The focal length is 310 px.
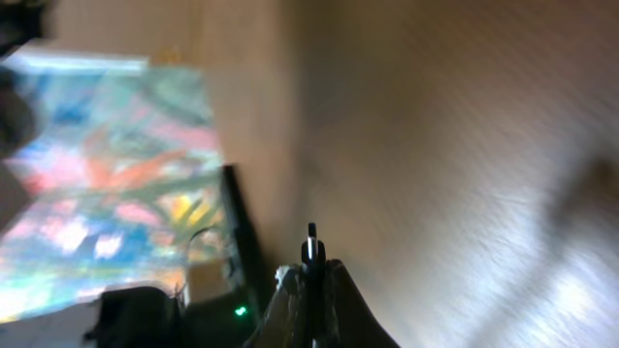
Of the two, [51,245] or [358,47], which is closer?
[358,47]

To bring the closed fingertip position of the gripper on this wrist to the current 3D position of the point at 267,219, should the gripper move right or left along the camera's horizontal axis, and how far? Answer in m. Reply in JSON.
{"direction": "left", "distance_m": 0.043}

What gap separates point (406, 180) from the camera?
0.486 feet

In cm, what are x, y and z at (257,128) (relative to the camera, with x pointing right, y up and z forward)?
(-5.4, 4.9, 34.4)

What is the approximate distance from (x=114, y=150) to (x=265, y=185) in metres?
0.694

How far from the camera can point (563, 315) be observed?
3.72 inches

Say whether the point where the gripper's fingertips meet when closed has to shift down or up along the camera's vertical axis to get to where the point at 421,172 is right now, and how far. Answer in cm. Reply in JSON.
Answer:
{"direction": "up", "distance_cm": 3.5}

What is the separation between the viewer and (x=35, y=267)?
111.8 cm

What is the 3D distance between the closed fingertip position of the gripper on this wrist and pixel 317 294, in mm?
12

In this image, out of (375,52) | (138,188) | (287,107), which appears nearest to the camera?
(375,52)

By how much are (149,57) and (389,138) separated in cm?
68.8

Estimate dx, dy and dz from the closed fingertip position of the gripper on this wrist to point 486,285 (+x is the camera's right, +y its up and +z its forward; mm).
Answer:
(68, -7, 22)

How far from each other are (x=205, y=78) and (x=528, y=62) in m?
0.590

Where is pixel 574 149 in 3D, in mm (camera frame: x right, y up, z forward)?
(76, 7, 88)

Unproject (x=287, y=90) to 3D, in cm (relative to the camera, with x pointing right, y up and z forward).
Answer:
(-1.6, 6.8, 26.1)

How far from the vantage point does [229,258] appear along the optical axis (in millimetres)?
388

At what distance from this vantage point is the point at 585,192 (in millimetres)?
86

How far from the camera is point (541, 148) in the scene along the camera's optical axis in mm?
95

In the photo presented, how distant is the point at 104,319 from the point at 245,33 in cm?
32.2

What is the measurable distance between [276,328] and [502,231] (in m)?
0.089

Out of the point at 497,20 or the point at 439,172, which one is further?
the point at 439,172

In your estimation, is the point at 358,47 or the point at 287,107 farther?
the point at 287,107

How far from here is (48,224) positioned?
38.36 inches

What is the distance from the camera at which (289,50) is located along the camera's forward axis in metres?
0.251

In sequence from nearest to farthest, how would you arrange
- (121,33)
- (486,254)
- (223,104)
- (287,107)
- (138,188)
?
(486,254) → (287,107) → (223,104) → (121,33) → (138,188)

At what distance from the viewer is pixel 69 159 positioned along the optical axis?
813 millimetres
